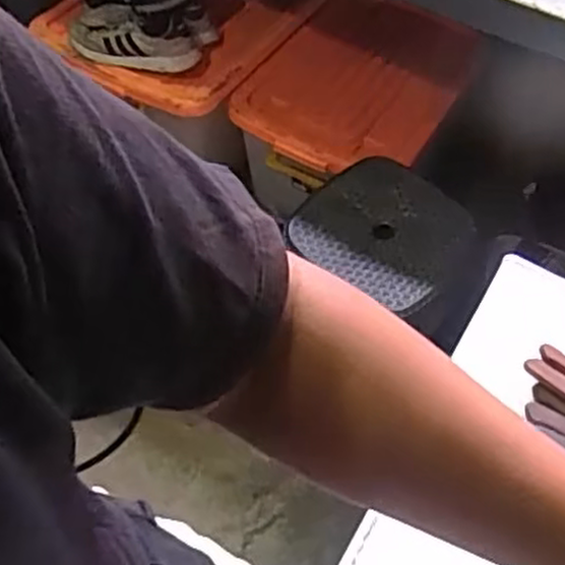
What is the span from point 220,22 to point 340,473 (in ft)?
5.215

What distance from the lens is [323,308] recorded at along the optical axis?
35.5 centimetres

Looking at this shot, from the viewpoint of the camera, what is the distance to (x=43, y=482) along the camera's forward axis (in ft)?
0.845

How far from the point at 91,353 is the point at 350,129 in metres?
1.443

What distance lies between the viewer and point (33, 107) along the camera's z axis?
0.229 metres

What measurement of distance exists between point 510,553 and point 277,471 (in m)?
1.241

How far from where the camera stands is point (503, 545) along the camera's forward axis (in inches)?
14.81

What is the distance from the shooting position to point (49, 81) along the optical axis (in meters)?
0.236

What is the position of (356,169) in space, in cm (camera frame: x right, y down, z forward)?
(13.1, -20.1, 128.6)

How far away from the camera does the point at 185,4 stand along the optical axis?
1601 millimetres

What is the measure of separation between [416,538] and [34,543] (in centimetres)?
41.4

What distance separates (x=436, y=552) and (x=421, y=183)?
79.7cm

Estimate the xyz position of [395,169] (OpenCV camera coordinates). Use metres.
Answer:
(0.202, -0.202, 1.287)

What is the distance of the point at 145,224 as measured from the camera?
0.273 meters

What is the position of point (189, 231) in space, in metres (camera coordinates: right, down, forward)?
(-0.034, -0.021, 0.294)

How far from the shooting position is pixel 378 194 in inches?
50.34

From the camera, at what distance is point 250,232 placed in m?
0.324

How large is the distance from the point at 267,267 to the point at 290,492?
1.305m
